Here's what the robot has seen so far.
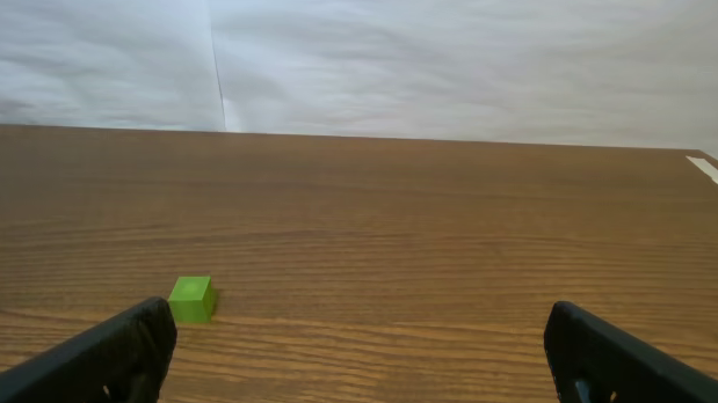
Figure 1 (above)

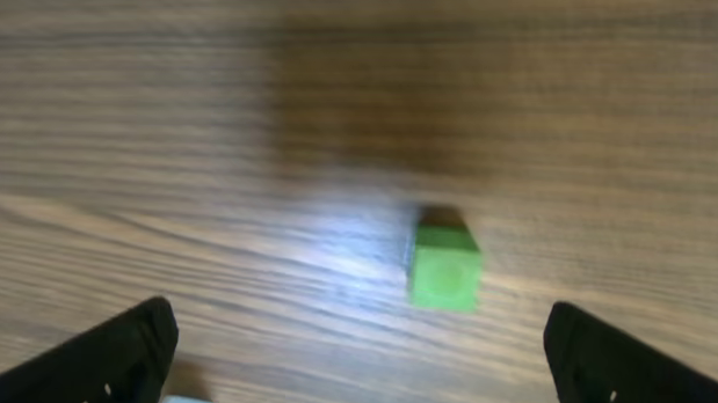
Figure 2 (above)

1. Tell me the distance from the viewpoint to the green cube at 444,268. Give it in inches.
6.1 in
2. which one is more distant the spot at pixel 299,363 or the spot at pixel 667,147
the spot at pixel 299,363
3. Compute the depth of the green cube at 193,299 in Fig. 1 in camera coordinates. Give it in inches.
11.6 in
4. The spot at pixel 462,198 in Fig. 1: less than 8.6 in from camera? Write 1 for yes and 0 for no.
0
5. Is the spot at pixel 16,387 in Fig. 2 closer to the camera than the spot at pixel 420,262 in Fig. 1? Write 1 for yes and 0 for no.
1
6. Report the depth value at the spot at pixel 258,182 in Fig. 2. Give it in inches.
7.1 in
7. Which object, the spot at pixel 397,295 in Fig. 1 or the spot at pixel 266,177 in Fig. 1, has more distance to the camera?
the spot at pixel 266,177 in Fig. 1
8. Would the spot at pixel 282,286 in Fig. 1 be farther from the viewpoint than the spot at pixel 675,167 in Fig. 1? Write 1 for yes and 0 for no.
0
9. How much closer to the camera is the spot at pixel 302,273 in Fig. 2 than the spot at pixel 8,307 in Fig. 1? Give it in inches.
4.9 in
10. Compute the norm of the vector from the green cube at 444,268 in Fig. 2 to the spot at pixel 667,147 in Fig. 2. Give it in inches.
4.3 in
